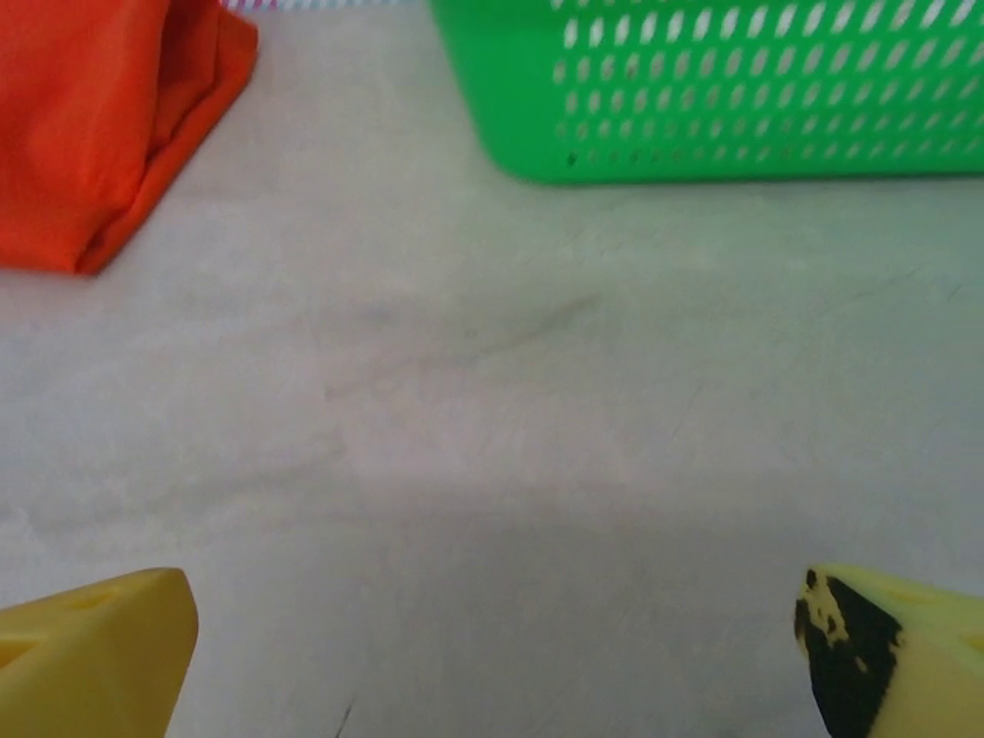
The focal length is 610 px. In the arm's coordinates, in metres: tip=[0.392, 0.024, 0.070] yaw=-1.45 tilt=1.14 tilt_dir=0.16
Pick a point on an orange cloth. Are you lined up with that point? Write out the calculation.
Orange cloth: at (114, 85)
Where the gripper would land if lowered vertically: (515, 681)
Error right in the picture ≈ -0.161 m
Error up in the picture ≈ 0.225 m
Picture right, in the arm's axes = (cos(yaw), sin(yaw)) = (cos(-1.45), sin(-1.45)) = (0.121, -0.993)
Picture up, in the arm's axes = (-sin(yaw), cos(yaw)) = (0.993, 0.121)
Move = error right * picture right + error up * picture up = -0.161 * (0.121, -0.993) + 0.225 * (0.993, 0.121) = (0.204, 0.187) m
Goal = tip + move = (0.392, 0.024) + (0.204, 0.187) = (0.596, 0.211) m
Length of the move = sqrt(0.204^2 + 0.187^2) = 0.277 m
Lined up (within 0.02 m)? 0.277 >= 0.02, so no
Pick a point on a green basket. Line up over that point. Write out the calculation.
Green basket: at (586, 91)
Where the gripper would land if lowered vertically: (515, 681)
Error right in the picture ≈ 0.031 m
Error up in the picture ≈ 0.157 m
Picture right, in the arm's axes = (cos(yaw), sin(yaw)) = (cos(-1.45), sin(-1.45)) = (0.121, -0.993)
Picture up, in the arm's axes = (-sin(yaw), cos(yaw)) = (0.993, 0.121)
Move = error right * picture right + error up * picture up = 0.031 * (0.121, -0.993) + 0.157 * (0.993, 0.121) = (0.160, -0.012) m
Goal = tip + move = (0.392, 0.024) + (0.160, -0.012) = (0.552, 0.012) m
Length of the move = sqrt(0.160^2 + (-0.012)^2) = 0.160 m
Lined up before moving (within 0.02 m)? 0.160 >= 0.02, so no
